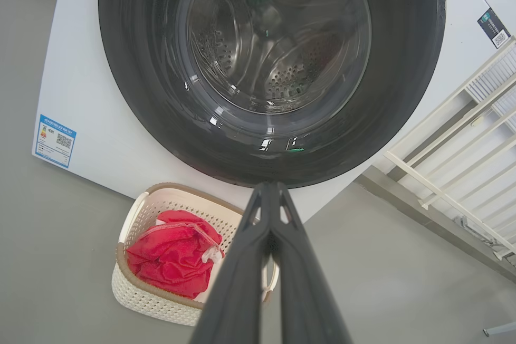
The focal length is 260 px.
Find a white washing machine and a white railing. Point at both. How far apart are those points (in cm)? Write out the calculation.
White washing machine: pixel (259, 42), depth: about 43.2 cm
White railing: pixel (513, 212), depth: about 165.8 cm
Difference in the image plane: about 174.9 cm
Depth difference = 165.8 - 43.2 = 122.6 cm
Total distance = sqrt(difference in the image plane^2 + depth difference^2) = sqrt(174.9^2 + 122.6^2) = 213.6 cm
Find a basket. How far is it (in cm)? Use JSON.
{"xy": [165, 306], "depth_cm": 37.2}
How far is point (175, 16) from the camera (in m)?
0.377
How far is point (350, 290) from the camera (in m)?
0.809
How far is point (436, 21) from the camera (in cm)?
33.2
